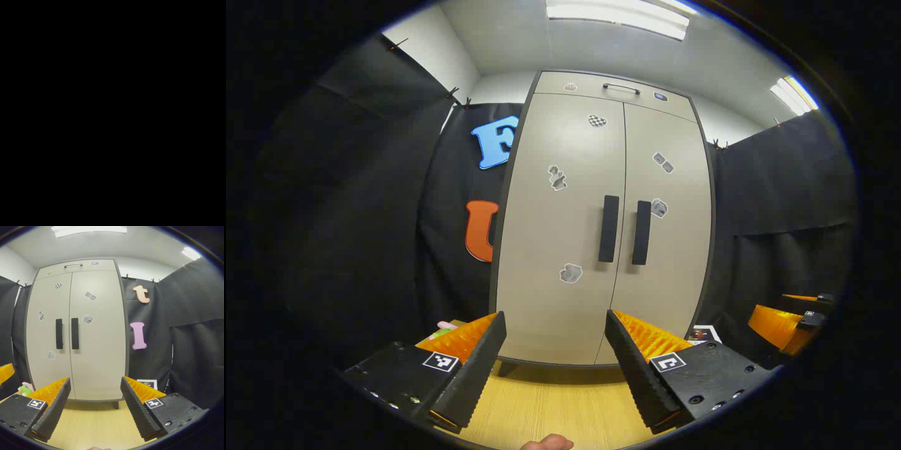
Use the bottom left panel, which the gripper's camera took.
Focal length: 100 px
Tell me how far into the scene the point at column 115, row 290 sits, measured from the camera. 0.44 m, roughly.
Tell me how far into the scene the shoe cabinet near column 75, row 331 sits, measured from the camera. 0.39 m, roughly.
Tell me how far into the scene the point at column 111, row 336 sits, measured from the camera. 0.44 m, roughly.
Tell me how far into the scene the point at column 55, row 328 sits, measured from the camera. 0.41 m, roughly.
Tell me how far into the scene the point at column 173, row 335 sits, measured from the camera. 0.99 m, roughly.
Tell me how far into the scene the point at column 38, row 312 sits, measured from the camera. 0.39 m, roughly.
